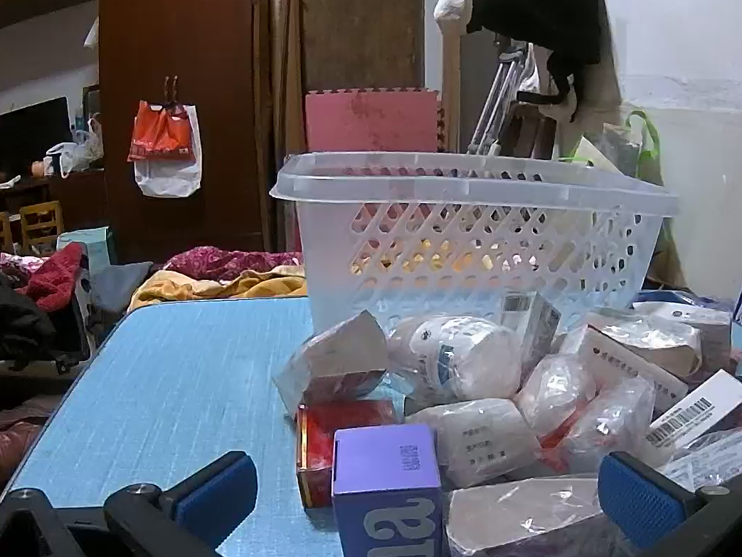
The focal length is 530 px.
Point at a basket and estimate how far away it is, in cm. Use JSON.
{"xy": [404, 233], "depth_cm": 32.0}
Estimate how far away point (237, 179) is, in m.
2.28
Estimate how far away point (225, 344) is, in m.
0.38
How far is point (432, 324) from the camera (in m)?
0.27
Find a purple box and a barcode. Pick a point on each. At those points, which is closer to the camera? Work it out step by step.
Purple box: at (384, 477), depth ~ 17.3 cm
Barcode: at (693, 413), depth ~ 23.3 cm
Depths: 17.3 < 23.3
Answer: purple box
